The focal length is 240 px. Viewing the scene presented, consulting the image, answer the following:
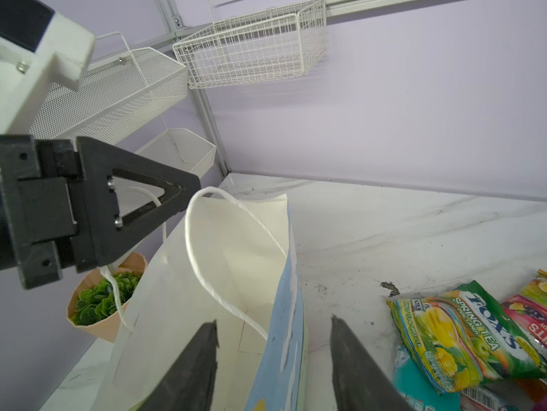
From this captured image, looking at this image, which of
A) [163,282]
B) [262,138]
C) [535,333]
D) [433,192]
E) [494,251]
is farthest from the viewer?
[262,138]

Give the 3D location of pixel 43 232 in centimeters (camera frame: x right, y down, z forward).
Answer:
(-10.5, 1.1, 10.6)

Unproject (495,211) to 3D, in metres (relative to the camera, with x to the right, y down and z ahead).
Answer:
(0.472, 0.011, 0.507)

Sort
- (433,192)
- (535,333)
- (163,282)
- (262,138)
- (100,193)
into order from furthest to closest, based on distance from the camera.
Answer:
(262,138)
(433,192)
(535,333)
(163,282)
(100,193)

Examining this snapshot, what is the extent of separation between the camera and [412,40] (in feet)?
1.441

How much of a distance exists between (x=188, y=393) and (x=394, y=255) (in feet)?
1.623

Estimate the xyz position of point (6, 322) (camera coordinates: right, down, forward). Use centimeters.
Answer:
(-44.2, 18.0, 39.1)

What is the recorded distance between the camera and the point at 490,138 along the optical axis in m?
0.490

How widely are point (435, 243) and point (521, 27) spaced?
1.188 feet

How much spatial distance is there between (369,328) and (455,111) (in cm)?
43.8

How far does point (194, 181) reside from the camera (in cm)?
18.4

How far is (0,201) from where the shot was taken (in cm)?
11.0

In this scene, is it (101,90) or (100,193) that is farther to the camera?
(101,90)

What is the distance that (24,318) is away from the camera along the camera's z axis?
410mm

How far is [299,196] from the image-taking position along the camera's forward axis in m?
0.666

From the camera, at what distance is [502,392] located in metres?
0.306

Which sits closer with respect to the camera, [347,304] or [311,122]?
[347,304]

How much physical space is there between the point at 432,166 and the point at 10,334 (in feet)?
2.932

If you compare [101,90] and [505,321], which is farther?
[101,90]

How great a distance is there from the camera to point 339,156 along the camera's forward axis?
0.657m

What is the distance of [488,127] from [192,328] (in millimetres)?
634

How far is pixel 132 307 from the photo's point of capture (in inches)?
8.28

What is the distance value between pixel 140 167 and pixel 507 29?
58.2cm
